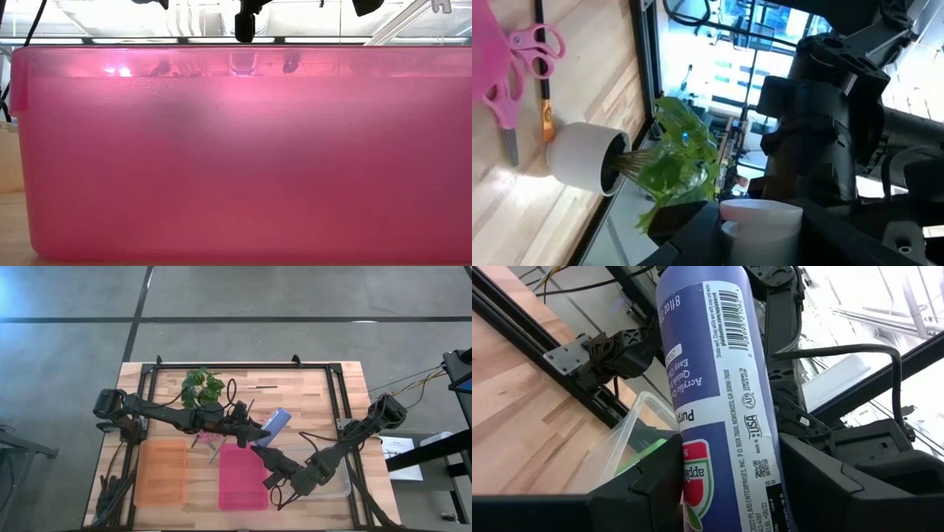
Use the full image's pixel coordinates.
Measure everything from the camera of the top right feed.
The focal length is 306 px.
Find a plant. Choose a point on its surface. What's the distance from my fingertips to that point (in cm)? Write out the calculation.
Where the fingertips would meet: pixel (765, 218), depth ≈ 10.9 cm
Plant: pixel (673, 159), depth ≈ 39.1 cm
Ahead = object depth - fingertip depth = 39.1 - 10.9 = 28.2 cm
Right of the fingertips ≈ -9.0 cm
Down from the fingertips ≈ -2.7 cm
Distance = √(ahead² + right² + down²) = √(28.2² + (-9.0)² + (-2.7)²) = 29.7 cm
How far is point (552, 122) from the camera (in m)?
0.397
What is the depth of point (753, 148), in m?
4.277
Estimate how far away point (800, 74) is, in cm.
25.9
